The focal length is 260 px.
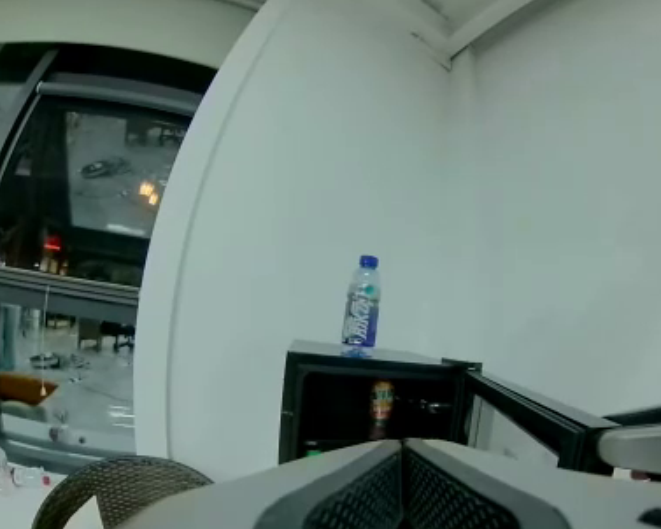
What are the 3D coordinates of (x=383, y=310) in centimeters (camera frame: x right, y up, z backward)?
(18.3, -16.4, -91.4)

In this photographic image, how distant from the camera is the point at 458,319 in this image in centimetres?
90.6

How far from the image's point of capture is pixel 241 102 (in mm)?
872

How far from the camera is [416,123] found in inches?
44.33

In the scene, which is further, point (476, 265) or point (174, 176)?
point (476, 265)

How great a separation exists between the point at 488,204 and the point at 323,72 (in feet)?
2.81

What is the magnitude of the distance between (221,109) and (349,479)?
1026 millimetres

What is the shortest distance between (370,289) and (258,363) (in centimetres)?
44.3

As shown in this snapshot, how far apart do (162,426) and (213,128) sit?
87.9 centimetres

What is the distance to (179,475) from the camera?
0.56 m

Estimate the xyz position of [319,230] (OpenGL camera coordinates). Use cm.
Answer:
(-3.6, 11.3, -89.0)

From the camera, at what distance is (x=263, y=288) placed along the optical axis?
80.3 centimetres

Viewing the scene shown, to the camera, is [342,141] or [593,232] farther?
[342,141]

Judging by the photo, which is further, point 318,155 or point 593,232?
point 318,155

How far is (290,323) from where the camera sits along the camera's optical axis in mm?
807

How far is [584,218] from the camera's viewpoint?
1.871 feet

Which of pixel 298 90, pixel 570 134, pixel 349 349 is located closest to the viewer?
pixel 349 349

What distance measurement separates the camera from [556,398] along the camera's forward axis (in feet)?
1.69

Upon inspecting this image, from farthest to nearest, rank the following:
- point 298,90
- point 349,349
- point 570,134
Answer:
point 298,90 > point 570,134 > point 349,349

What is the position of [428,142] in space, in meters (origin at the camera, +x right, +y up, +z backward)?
(0.427, 0.578, -1.131)

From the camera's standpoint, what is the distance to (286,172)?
88.6 cm

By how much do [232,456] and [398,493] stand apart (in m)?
0.82

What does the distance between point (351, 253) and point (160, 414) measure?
2.487 feet
